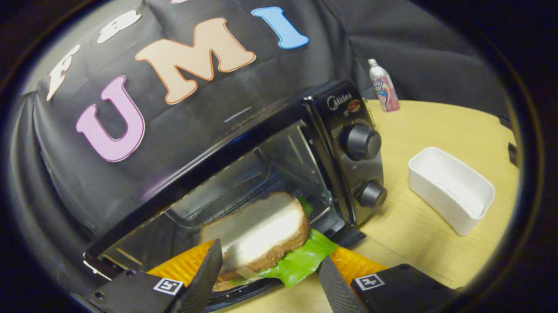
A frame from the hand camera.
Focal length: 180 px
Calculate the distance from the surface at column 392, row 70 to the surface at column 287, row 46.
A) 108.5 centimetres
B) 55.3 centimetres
B
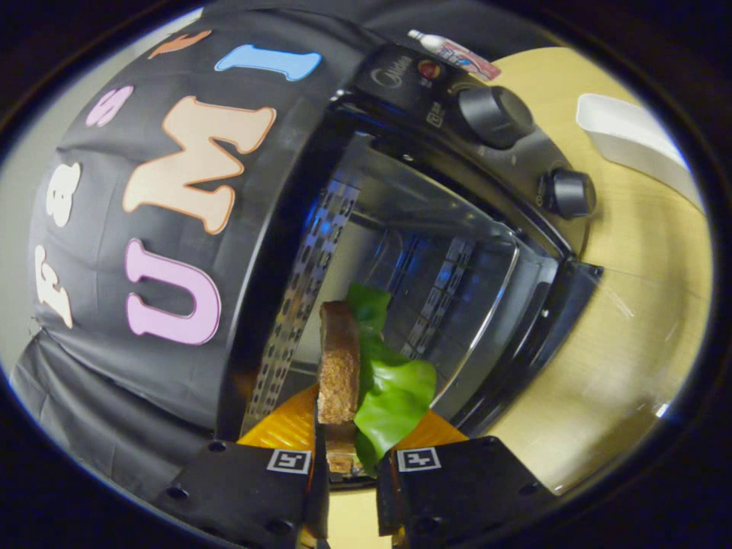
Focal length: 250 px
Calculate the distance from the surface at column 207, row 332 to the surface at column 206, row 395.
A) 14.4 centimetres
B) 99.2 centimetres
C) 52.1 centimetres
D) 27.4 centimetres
D
